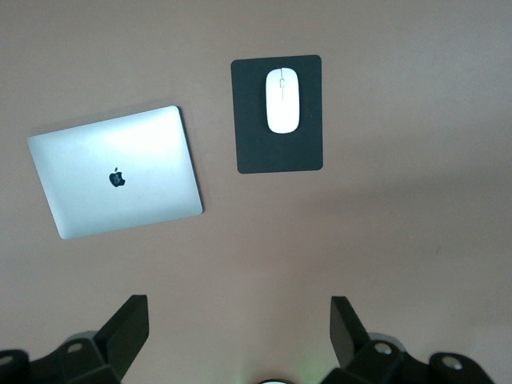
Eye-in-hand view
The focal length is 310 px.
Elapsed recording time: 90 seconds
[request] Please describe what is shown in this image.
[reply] The image shows a closed silver laptop and a white computer mouse on a dark mouse pad, all resting on a plain beige surface, with two black gripper fingers visible at the bottom edge.
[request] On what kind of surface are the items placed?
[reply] The items are placed on a plain, smooth, beige surface.
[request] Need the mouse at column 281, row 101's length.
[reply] 11.3 centimeters
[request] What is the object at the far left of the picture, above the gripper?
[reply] It is a closed silver laptop with a dark apple-shaped logo on its lid.
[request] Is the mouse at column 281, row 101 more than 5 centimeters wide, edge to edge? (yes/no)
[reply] yes
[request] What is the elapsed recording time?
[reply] The elapsed recording time is 90 seconds.
